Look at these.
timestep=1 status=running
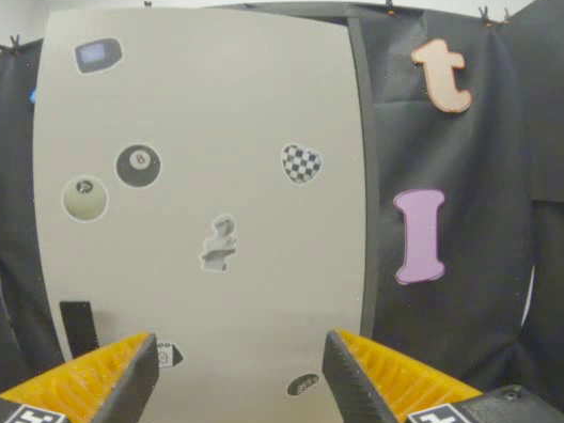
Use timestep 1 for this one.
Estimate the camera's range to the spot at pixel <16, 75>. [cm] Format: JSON {"estimate_cm": 91.5}
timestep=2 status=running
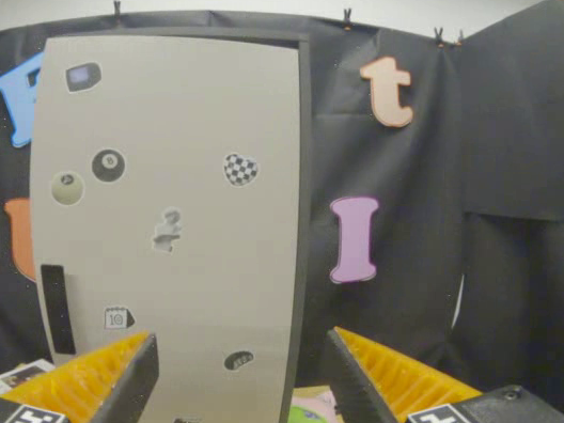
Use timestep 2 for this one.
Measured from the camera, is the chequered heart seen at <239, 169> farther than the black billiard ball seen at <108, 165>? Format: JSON {"estimate": true}
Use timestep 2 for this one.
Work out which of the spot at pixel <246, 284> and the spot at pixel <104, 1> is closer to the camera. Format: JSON {"estimate": "spot at pixel <246, 284>"}
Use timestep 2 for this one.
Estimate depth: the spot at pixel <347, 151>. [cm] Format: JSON {"estimate_cm": 108.8}
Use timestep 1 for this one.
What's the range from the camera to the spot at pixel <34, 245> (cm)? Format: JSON {"estimate_cm": 89.4}
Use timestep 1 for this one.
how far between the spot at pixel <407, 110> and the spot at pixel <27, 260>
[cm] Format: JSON {"estimate_cm": 130.2}
